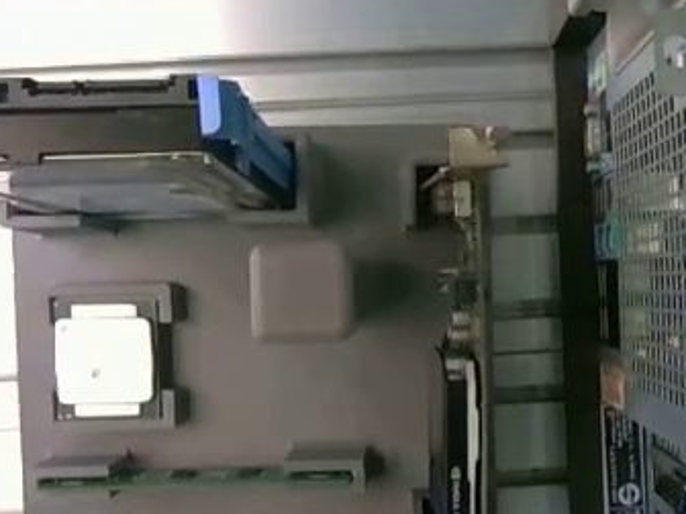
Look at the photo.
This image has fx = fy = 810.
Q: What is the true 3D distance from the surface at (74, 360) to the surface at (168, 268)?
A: 5.7 centimetres
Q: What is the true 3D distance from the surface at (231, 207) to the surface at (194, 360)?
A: 8.2 centimetres
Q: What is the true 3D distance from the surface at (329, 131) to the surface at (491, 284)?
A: 10.2 centimetres
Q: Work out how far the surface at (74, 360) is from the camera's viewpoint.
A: 36.6 centimetres
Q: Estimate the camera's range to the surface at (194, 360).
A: 37.7 centimetres
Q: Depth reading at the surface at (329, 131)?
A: 37.6 centimetres
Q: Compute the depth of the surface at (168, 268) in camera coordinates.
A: 37.9 centimetres
